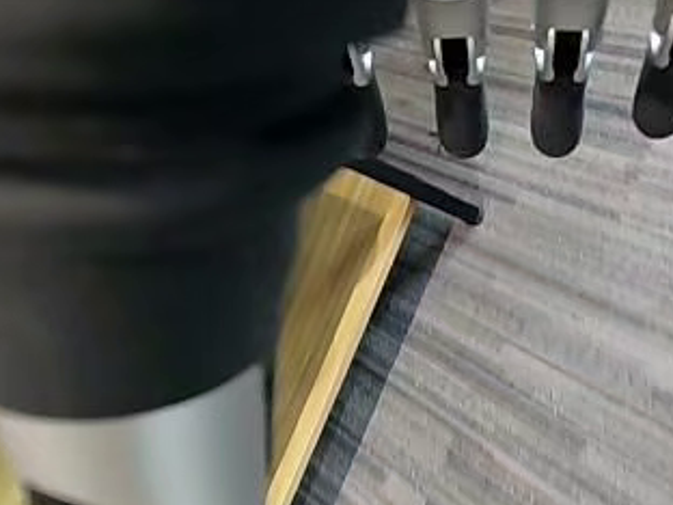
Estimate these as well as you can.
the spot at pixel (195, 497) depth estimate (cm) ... 6.8
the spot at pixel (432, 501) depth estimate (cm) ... 76.3
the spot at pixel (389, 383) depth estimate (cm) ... 84.9
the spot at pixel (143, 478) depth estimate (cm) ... 6.4
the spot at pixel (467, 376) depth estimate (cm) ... 76.8
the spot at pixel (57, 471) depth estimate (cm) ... 6.5
